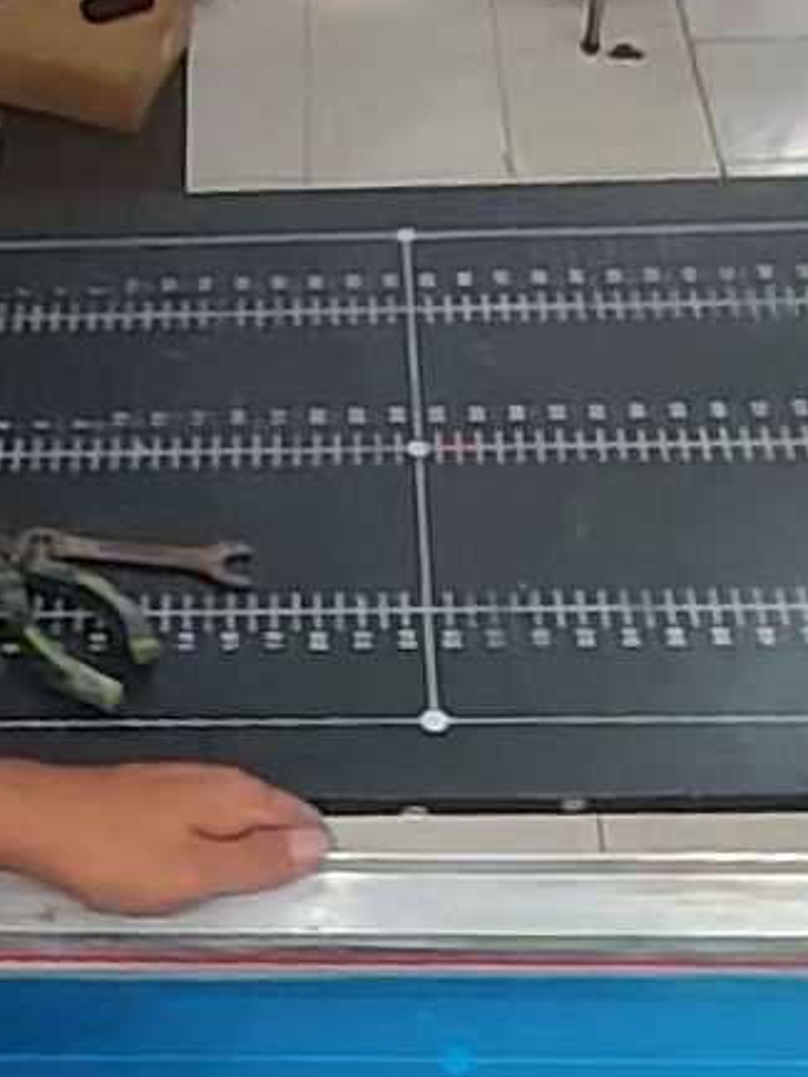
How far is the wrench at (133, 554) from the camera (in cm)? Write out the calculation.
Opposite edges: (23, 546), (248, 563)
Physical span parallel to the image plane ≈ 10.6 cm
Span in the image = √((248 - 23)² + (563 - 546)²) = 226 px
Focal length ≈ 1460 px
Distance = focal length · physical span / span in the image = 1460 · 10.6 / 226 = 68.5 cm
